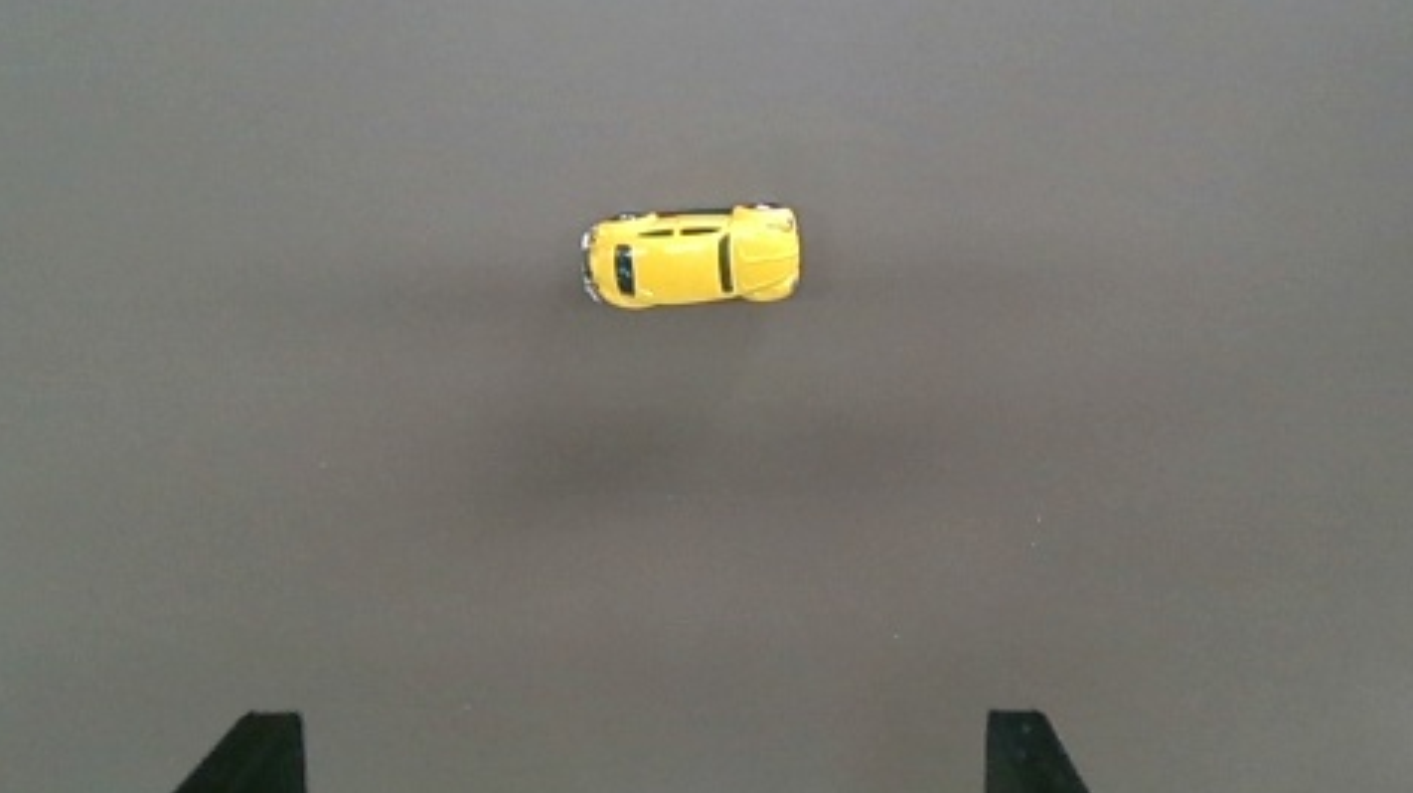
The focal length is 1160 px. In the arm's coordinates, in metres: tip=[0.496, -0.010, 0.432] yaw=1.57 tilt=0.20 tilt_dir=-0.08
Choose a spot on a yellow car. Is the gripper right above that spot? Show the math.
Yellow car: at (734, 251)
Going straight down, the gripper lands at: (713, 169)
Gap right in the image: about 0.010 m
Gap up in the image: about -0.036 m
Image right, in the arm's axes = (cos(yaw), sin(yaw)) = (cos(1.57), sin(1.57)) = (0.001, 1.000)
Image up, in the arm's axes = (-sin(yaw), cos(yaw)) = (-1.000, 0.001)
Move = gap right * image right + gap up * image up = 0.010 * (0.001, 1.000) + (-0.036) * (-1.000, 0.001) = (0.036, 0.010) m
Goal = tip + move = (0.496, -0.010) + (0.036, 0.010) = (0.532, 0.000) m
Length of the move = sqrt(0.036^2 + 0.010^2) = 0.037 m
Lined up (within 0.02 m)? 0.037 >= 0.02, so no
